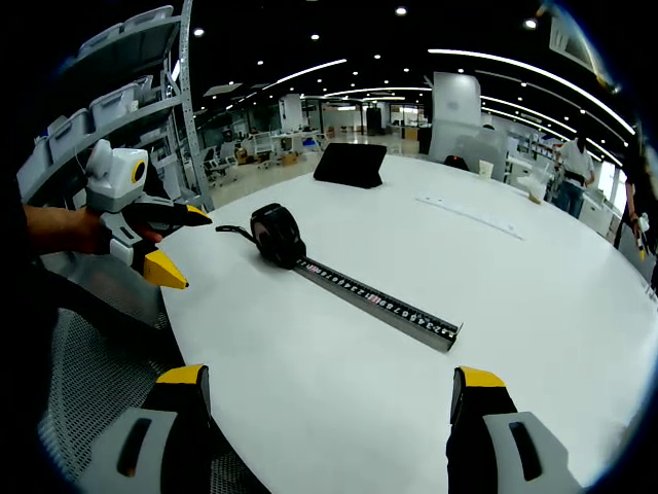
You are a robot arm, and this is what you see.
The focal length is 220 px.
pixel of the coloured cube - not in frame
the spot at (323, 436)–the black tape measure at (279, 233) distance - 24.9 cm
